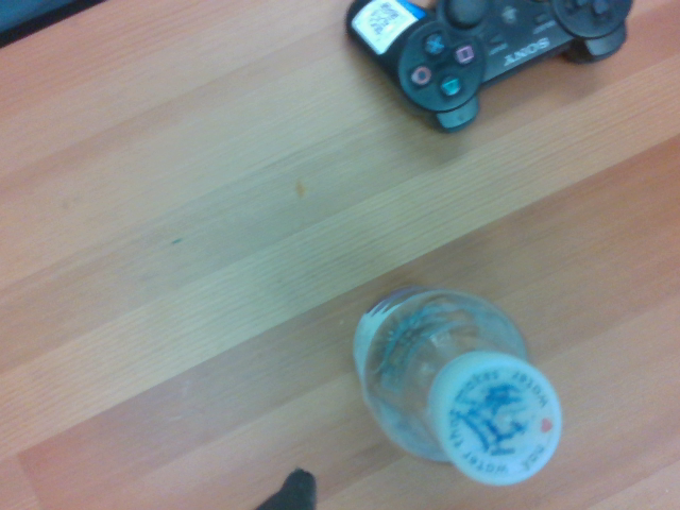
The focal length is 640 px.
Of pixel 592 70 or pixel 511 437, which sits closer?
pixel 511 437

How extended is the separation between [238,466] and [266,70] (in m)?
0.233

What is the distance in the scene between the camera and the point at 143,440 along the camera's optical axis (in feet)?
1.212

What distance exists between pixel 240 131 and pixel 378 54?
0.093 meters

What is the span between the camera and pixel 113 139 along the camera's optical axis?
0.380m

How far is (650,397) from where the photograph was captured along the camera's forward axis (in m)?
0.385

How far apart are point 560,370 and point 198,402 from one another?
0.213m

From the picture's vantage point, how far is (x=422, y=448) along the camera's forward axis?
247 mm

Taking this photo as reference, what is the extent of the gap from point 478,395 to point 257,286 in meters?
0.216

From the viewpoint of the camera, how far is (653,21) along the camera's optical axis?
1.315ft

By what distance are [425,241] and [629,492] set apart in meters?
0.189

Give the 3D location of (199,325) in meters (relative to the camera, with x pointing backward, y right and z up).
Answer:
(-0.376, -0.083, -0.045)

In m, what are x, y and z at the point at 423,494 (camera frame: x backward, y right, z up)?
(-0.376, 0.047, -0.142)

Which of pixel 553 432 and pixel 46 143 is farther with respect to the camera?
pixel 46 143

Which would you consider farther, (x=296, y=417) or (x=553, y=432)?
(x=296, y=417)

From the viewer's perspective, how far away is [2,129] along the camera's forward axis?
0.378 metres

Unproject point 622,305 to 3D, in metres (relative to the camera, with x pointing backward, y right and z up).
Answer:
(-0.388, 0.167, -0.034)

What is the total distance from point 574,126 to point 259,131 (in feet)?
0.624

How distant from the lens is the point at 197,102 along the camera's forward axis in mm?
384

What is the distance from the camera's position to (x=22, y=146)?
1.239 feet

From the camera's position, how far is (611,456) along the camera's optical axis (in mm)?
382
